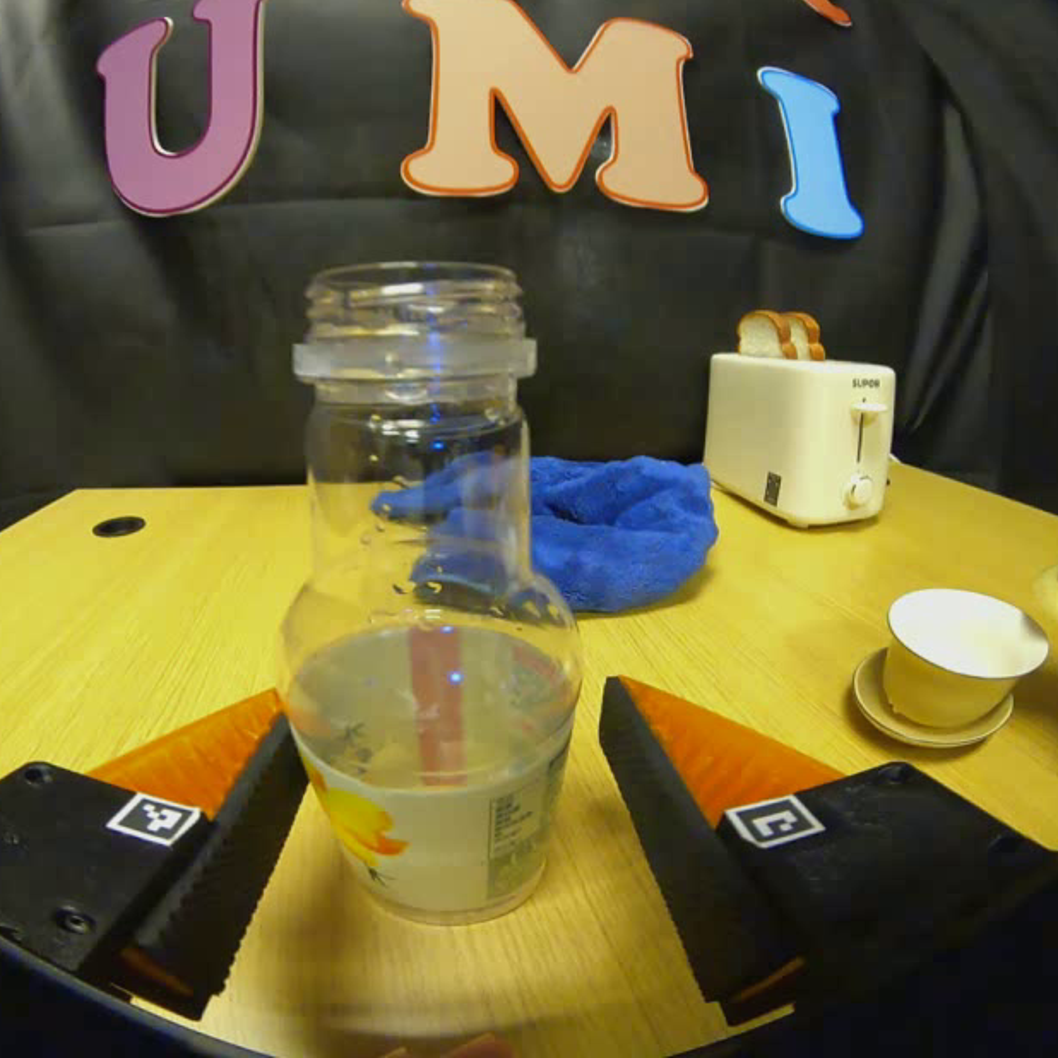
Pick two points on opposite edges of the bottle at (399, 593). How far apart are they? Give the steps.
Physical size ≈ 5.0 cm
Edges: (298, 593), (557, 593)
Size in the image = 557 − 298 = 259 px
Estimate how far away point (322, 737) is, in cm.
8.8
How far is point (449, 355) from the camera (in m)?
0.083
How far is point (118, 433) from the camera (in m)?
0.516
